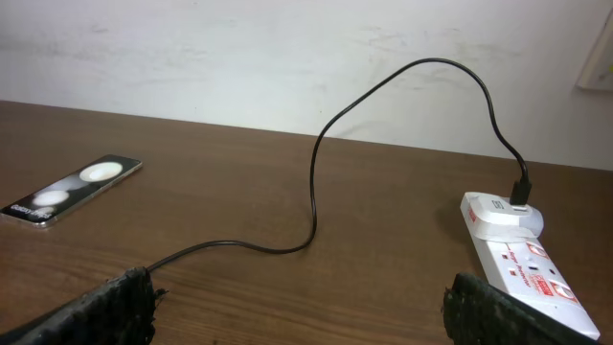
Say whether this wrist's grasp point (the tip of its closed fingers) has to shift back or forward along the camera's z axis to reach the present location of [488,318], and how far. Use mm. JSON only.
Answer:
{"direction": "back", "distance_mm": 20}

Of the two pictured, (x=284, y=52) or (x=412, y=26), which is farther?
(x=284, y=52)

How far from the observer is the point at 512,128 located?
1.823 feet

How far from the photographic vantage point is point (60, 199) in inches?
15.62

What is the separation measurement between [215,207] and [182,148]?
20.0cm

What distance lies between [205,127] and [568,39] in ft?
2.114

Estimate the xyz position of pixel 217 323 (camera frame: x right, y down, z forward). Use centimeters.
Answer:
(-7.4, 13.0, 26.5)

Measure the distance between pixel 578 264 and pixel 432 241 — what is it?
0.159 metres

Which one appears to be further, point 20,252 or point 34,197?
point 34,197

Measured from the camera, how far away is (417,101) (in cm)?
56.3

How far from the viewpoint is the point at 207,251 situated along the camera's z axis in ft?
1.106

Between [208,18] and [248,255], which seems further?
[208,18]

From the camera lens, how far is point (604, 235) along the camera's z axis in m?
0.397

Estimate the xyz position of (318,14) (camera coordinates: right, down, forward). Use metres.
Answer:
(0.025, -0.266, 0.526)

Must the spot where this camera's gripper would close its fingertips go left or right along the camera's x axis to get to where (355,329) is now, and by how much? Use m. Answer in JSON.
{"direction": "right", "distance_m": 0.045}

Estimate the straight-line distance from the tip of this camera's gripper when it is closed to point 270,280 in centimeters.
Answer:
22.8

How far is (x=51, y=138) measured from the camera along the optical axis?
564mm

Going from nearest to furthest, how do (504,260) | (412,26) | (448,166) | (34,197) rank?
(504,260)
(34,197)
(412,26)
(448,166)

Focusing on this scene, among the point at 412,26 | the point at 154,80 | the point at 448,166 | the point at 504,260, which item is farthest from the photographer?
the point at 154,80

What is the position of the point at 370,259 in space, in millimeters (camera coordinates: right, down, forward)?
(73, 96, 340)

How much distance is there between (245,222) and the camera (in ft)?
1.256

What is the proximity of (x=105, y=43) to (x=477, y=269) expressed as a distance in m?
0.743

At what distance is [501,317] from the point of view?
0.071m

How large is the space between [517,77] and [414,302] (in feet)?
1.440

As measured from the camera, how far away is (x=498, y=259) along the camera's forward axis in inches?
12.28

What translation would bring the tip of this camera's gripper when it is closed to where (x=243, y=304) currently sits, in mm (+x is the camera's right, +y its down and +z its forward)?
(-55, 86, 188)

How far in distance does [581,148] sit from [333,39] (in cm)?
48.3
